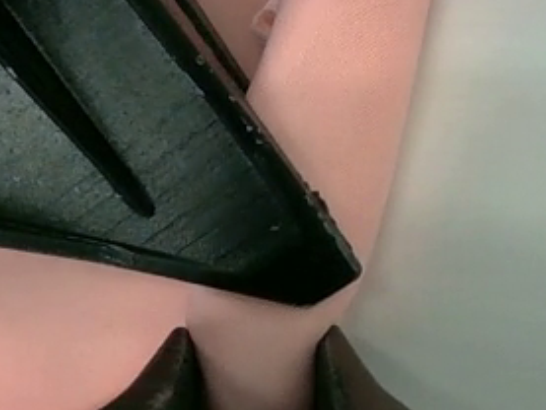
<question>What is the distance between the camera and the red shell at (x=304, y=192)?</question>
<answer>no red shell in this image</answer>
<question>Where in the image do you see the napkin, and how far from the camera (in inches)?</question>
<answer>(x=353, y=8), 5.6 inches</answer>
